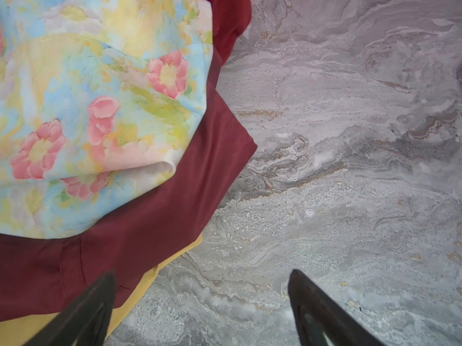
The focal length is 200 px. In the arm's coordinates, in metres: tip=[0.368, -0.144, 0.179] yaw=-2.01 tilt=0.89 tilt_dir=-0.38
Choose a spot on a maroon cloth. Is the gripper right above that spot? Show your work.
Maroon cloth: pixel (151, 228)
Where the gripper would land: (209, 270)
Error right in the picture ≈ -0.052 m
Error up in the picture ≈ 0.036 m
Picture right, in the arm's axes = (cos(yaw), sin(yaw)) = (cos(-2.01), sin(-2.01)) = (-0.425, -0.905)
Picture up, in the arm's axes = (-sin(yaw), cos(yaw)) = (0.905, -0.425)
Move = error right × picture right + error up × picture up = -0.052 × (-0.425, -0.905) + 0.036 × (0.905, -0.425) = (0.055, 0.032) m
Target = tip + move = (0.368, -0.144) + (0.055, 0.032) = (0.423, -0.112) m
Distance to move = √(0.055² + 0.032²) = 0.064 m
Lined up (within 0.02 m)? 0.064 ≥ 0.02, so no
